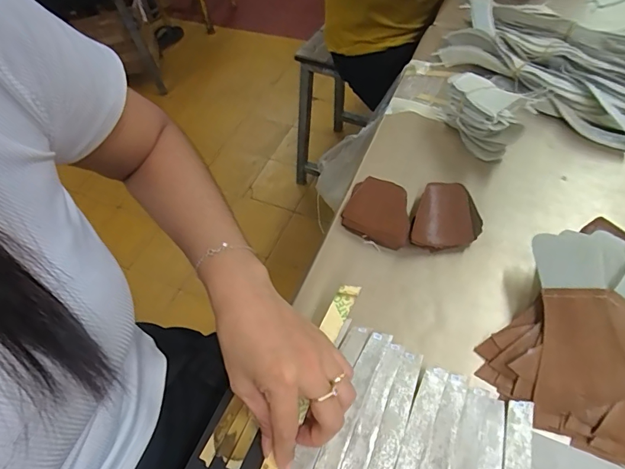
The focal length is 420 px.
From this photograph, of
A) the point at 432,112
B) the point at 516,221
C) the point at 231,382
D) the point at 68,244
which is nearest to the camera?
the point at 68,244

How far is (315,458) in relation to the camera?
0.318 meters

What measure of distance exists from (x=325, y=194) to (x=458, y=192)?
39.1 centimetres

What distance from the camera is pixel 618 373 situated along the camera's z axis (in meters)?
0.333

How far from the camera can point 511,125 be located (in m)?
0.477

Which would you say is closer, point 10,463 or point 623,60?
point 10,463

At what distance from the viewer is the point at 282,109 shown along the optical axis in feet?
5.595

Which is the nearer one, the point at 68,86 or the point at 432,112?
the point at 68,86

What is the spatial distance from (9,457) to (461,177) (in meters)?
0.468

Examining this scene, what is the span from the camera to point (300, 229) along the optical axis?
4.591 ft

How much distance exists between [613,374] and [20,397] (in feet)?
1.317

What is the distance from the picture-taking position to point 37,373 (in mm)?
213

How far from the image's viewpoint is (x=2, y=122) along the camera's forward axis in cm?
21.4

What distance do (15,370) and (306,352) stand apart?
17.0cm

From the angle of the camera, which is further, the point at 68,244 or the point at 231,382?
the point at 231,382

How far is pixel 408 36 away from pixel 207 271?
0.794m

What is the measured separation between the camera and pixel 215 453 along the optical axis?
327 mm

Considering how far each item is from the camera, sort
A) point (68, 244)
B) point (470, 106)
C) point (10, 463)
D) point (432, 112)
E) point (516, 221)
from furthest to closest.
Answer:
point (432, 112)
point (470, 106)
point (516, 221)
point (68, 244)
point (10, 463)

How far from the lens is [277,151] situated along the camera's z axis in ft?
5.160

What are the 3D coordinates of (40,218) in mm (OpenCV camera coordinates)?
(-145, -8, 226)

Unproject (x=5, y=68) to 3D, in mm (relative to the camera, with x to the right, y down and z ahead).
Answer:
(-153, -82, 211)

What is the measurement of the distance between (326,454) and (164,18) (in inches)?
89.78

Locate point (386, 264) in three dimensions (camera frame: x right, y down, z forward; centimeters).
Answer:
(7.7, 3.1, 44.4)
